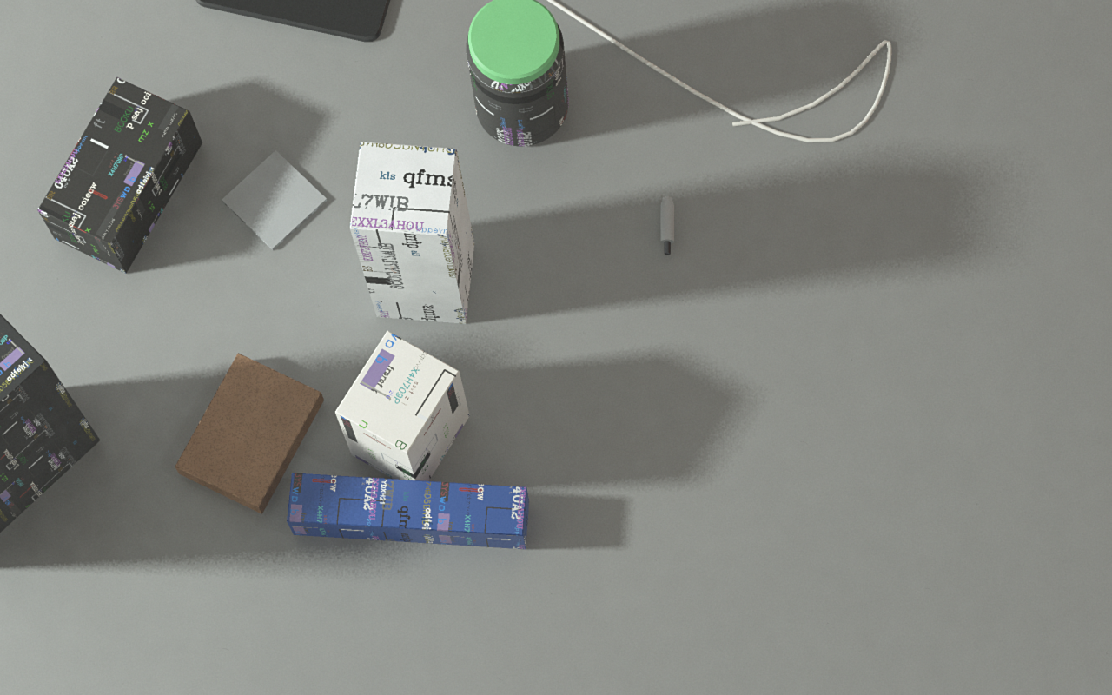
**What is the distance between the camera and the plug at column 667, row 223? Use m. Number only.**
2.35

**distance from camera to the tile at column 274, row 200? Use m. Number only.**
2.37

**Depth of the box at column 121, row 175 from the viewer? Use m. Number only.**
2.31

